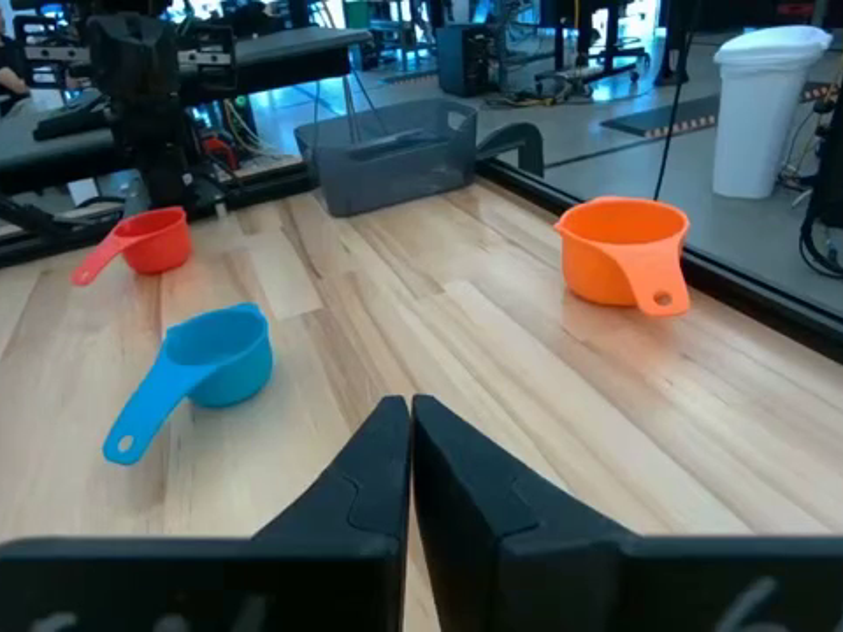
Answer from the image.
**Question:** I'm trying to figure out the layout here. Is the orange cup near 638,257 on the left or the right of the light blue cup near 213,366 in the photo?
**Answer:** right

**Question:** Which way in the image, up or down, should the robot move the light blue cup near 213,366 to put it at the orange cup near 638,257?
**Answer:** up

